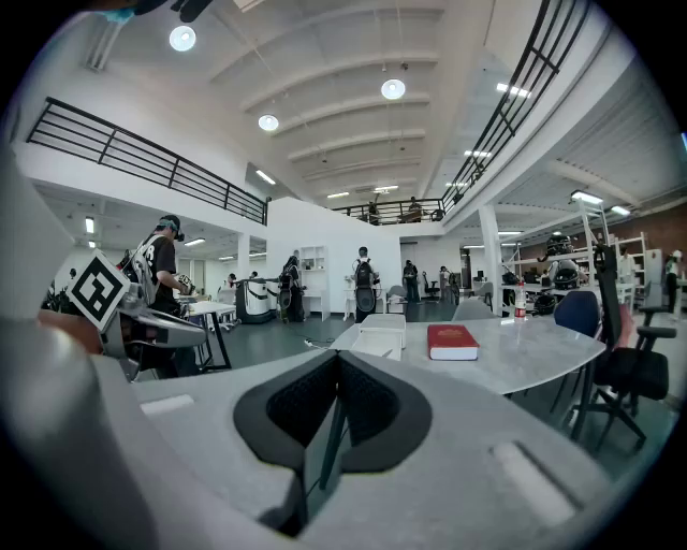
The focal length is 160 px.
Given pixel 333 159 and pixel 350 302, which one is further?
pixel 333 159

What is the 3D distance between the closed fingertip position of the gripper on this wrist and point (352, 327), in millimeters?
879

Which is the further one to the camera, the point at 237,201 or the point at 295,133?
the point at 295,133

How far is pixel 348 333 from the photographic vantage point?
2.720ft

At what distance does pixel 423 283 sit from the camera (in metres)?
5.570

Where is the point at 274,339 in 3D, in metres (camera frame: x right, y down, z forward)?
(-1.120, 1.142, 2.479)

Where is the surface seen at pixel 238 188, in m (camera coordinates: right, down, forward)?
(-2.846, -2.306, 3.782)

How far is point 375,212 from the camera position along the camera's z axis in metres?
5.773

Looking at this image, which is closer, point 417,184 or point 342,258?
point 342,258

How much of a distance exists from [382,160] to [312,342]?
6994 mm

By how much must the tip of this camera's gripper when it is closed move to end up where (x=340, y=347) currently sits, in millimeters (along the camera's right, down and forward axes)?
(4, 268, 542)

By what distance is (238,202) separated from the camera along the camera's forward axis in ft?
12.765

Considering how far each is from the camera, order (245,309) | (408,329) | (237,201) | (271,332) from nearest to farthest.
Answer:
(408,329) → (271,332) → (245,309) → (237,201)

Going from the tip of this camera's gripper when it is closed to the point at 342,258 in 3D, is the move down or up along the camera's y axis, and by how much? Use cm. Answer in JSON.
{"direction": "up", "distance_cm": 38.7}

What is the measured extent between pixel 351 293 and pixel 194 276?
7.269m

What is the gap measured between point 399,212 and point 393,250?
2.554 meters

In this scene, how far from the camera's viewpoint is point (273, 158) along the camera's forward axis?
16.505 feet

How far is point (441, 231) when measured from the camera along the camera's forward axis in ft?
15.645

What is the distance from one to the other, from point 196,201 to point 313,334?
3710 millimetres

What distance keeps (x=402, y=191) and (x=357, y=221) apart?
5611 millimetres

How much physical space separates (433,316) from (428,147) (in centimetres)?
561.1

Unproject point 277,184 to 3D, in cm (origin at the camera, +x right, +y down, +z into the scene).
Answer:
(-257.7, -352.4, 584.5)

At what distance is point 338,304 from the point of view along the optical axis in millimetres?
4087

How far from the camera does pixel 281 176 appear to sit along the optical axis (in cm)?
561.0

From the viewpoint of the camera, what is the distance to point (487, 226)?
2438 mm

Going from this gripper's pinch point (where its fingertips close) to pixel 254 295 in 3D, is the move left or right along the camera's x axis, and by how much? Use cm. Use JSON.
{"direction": "left", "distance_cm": 194.1}

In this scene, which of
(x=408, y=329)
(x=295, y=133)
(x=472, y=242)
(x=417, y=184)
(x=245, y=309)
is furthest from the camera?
(x=417, y=184)
